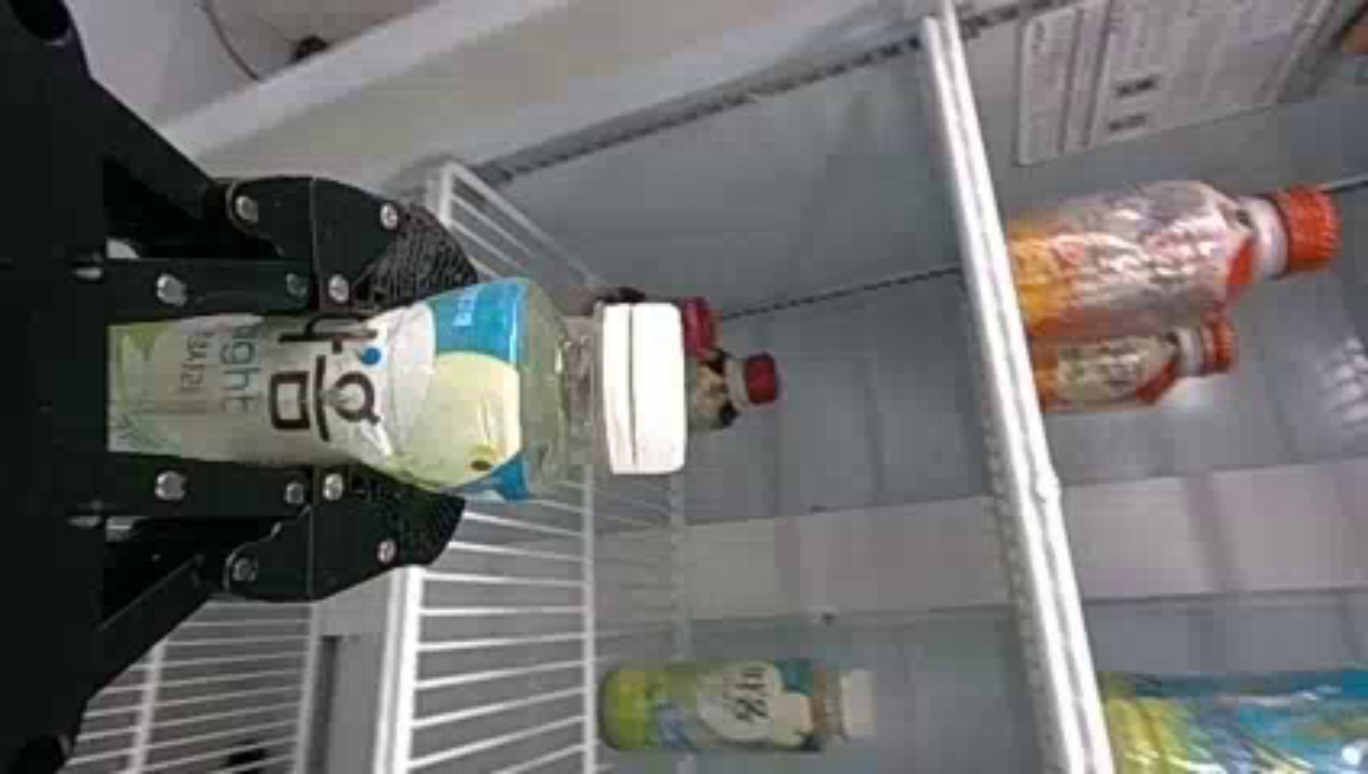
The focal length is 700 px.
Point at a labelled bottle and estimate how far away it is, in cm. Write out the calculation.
Location: (1137, 259)
Edge pixels: (1163, 181), (1192, 323)
Size in pixels = sqrt((1192 - 1163)^2 + (323 - 181)^2) = 145 px
Actual size: about 6.3 cm
Distance = focal length * actual size / size in pixels = 700 * 6.3 / 145 = 30.4 cm
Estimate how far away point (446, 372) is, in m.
0.139
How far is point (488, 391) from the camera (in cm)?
13.8
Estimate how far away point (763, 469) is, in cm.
64.9
